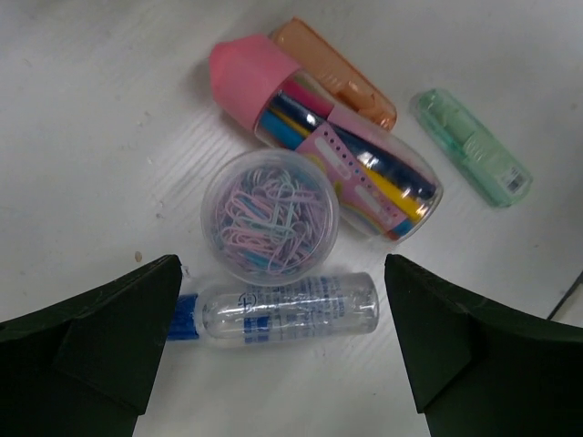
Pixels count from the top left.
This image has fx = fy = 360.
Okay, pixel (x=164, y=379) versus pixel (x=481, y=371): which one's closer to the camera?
pixel (x=481, y=371)

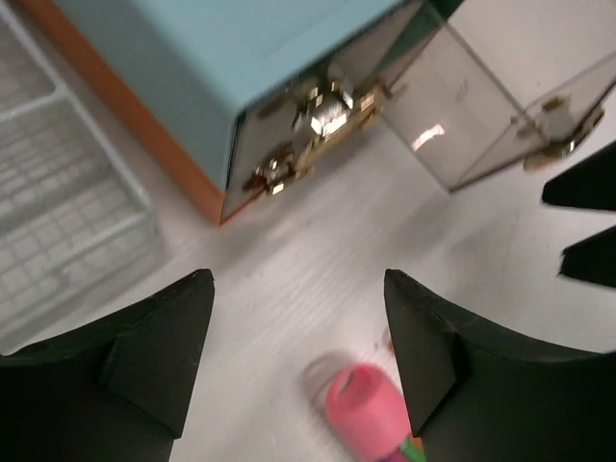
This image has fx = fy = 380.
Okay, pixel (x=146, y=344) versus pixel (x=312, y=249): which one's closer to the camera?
pixel (x=146, y=344)

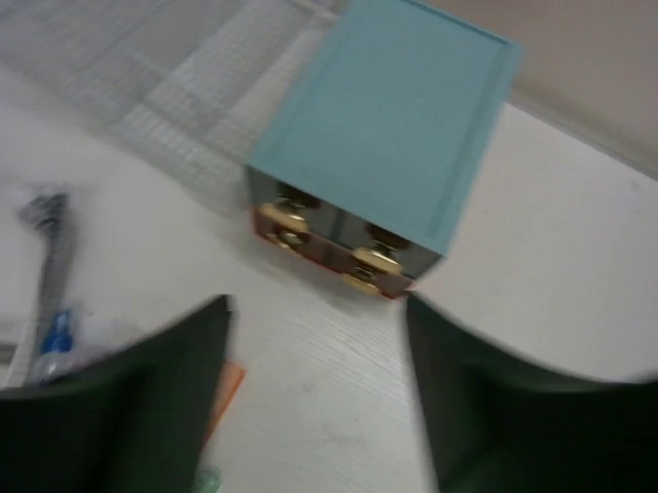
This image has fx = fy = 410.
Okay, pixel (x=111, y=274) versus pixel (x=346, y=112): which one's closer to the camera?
pixel (x=346, y=112)

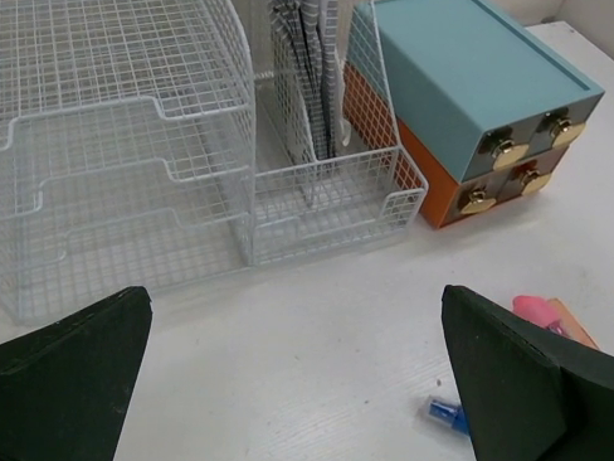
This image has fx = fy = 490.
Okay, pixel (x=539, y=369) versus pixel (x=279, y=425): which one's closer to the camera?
pixel (x=539, y=369)

